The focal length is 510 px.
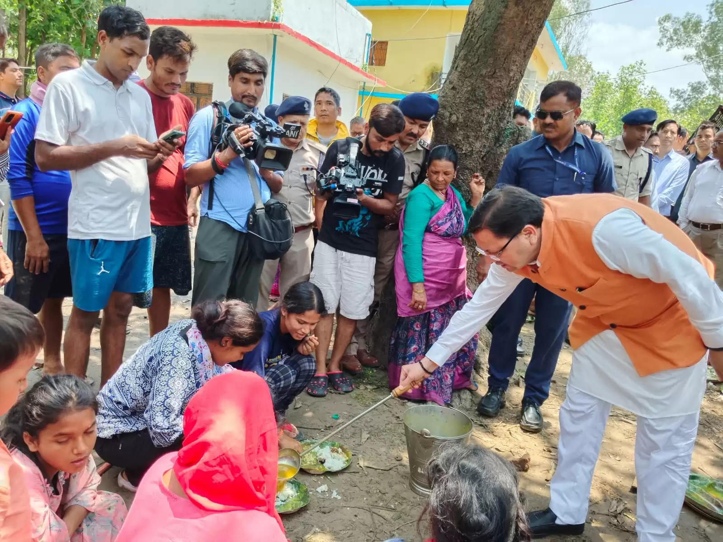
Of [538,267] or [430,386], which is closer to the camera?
[538,267]

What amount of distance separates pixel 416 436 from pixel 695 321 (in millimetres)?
1332

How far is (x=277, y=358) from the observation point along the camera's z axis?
3.01m

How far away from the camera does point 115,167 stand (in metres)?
2.65

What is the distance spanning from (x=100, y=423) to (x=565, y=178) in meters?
2.91

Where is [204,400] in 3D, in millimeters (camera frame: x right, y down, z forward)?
(-395, 326, 1290)

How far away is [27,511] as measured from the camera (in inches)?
45.6

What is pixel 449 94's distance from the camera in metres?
3.97

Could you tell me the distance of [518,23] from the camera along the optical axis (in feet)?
12.1

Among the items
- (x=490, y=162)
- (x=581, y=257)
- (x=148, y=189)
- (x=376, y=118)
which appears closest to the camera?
(x=581, y=257)

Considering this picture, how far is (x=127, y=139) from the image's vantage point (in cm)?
256

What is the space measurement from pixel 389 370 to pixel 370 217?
3.68ft

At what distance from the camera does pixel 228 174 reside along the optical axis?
306cm

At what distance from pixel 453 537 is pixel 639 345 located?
1313mm

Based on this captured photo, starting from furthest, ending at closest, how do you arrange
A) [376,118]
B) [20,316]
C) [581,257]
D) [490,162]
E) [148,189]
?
[490,162], [376,118], [148,189], [581,257], [20,316]

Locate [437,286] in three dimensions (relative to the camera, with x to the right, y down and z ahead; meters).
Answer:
(0.52, 0.11, 3.53)

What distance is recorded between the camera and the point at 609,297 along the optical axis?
2.05 metres

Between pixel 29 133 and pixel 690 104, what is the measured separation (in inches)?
1422

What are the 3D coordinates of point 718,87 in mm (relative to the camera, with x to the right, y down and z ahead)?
(19054, -9780, 27422)

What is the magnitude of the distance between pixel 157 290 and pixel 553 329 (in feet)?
8.50

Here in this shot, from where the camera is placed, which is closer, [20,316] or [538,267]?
[20,316]

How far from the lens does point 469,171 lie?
402 centimetres

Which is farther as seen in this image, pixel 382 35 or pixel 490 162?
pixel 382 35
